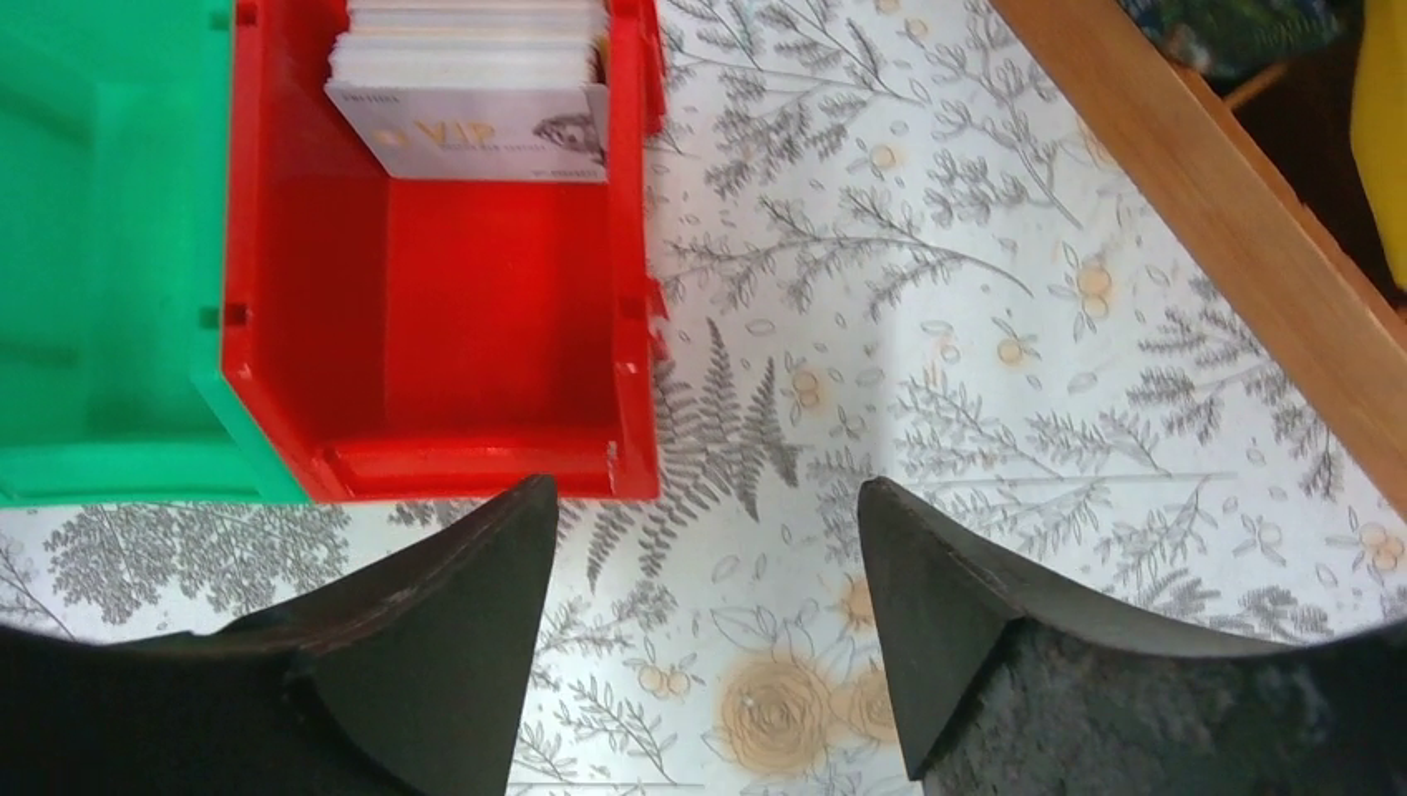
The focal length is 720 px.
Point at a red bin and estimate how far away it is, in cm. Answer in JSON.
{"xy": [442, 305], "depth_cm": 28.0}
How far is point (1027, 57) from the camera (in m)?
0.281
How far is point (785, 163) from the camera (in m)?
0.281
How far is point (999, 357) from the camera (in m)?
0.272
